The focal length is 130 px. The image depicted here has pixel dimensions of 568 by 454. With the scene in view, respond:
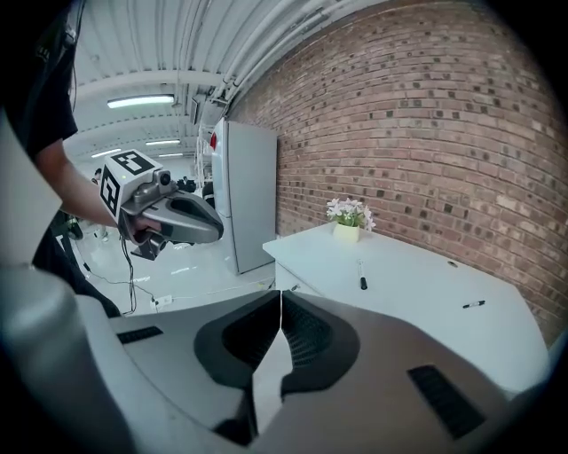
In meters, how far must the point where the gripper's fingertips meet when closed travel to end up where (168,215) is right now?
0.157

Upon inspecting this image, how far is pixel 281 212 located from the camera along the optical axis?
5.008 ft

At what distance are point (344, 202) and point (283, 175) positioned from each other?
905 millimetres

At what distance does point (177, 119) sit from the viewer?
2784mm

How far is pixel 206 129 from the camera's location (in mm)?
1773

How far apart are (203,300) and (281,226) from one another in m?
1.117

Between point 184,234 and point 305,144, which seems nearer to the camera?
point 184,234

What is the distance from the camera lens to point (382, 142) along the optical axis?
597 millimetres

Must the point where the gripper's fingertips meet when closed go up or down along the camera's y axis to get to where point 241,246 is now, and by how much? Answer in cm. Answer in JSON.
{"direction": "down", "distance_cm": 16.7}

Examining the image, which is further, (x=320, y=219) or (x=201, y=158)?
(x=201, y=158)

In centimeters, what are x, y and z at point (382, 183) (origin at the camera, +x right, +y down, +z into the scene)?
(58.2, -24.4, 66.4)

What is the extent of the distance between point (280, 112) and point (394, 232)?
1531 millimetres

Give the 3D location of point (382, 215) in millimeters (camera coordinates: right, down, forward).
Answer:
(601, -53, 697)

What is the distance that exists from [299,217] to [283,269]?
0.786 metres

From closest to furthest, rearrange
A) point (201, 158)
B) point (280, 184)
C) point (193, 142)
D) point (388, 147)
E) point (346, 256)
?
point (346, 256), point (388, 147), point (280, 184), point (201, 158), point (193, 142)

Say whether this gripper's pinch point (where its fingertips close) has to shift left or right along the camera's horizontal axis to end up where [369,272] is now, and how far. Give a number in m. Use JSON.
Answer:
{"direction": "right", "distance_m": 0.303}

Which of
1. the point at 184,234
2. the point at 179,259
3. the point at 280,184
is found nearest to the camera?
the point at 184,234

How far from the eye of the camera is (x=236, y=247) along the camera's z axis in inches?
51.78

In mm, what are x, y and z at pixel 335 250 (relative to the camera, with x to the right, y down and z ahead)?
(224, 108, 538)

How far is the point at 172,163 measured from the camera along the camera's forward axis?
4.565 meters

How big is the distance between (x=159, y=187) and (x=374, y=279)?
0.567 metres

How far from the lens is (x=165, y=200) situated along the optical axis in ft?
0.523

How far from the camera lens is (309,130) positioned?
0.992m

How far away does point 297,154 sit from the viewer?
115.8 centimetres

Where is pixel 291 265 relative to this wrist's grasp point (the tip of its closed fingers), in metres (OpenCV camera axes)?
(0.038, 0.085, 0.336)

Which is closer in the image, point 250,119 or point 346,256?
point 346,256

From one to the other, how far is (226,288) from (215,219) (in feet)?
4.286
